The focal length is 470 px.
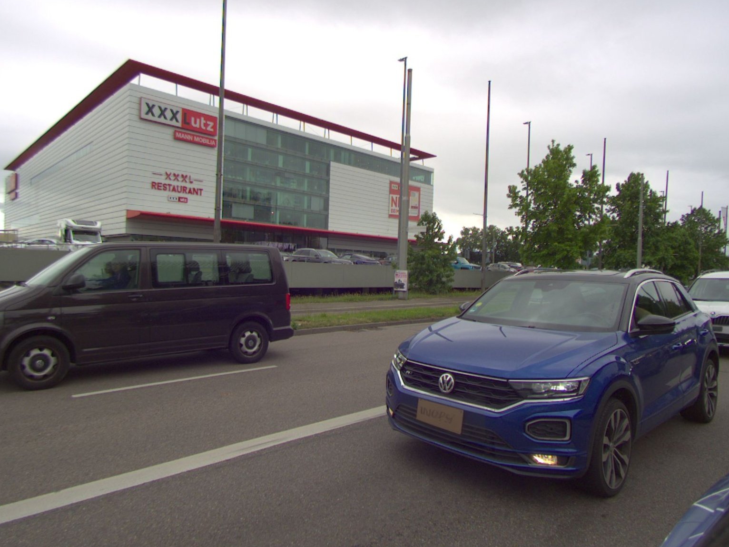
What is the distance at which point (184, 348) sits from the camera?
6.97m

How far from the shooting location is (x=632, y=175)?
45.5m

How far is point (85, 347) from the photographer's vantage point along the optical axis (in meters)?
6.13

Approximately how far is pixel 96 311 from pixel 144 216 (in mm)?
64717

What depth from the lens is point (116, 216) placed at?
68.8m

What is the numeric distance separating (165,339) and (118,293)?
958 millimetres

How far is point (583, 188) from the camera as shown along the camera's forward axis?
33.1 meters

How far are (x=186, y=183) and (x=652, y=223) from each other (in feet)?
203

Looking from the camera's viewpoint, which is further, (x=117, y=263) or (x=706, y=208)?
(x=706, y=208)

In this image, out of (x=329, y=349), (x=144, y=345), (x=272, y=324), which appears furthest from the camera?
(x=329, y=349)

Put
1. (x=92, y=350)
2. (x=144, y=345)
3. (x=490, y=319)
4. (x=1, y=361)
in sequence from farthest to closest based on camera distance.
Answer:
(x=144, y=345) > (x=92, y=350) > (x=1, y=361) > (x=490, y=319)

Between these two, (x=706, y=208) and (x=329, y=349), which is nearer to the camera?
(x=329, y=349)

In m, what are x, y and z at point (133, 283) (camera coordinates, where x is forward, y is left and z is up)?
(6.61, 3.35, -0.14)

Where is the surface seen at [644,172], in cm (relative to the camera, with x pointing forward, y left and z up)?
(4265, -2402, 839)

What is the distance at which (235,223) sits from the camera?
241 feet

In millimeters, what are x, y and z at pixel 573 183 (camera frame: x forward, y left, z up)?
(33516, -14226, 5909)

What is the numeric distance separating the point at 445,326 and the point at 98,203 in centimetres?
8451

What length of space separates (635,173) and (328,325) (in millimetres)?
44121

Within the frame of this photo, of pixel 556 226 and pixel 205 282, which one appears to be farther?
pixel 556 226

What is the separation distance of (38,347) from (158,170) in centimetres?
7140

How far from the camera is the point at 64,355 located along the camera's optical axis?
19.4 feet

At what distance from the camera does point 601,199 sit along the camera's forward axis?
3514 cm

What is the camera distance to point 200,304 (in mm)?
7112
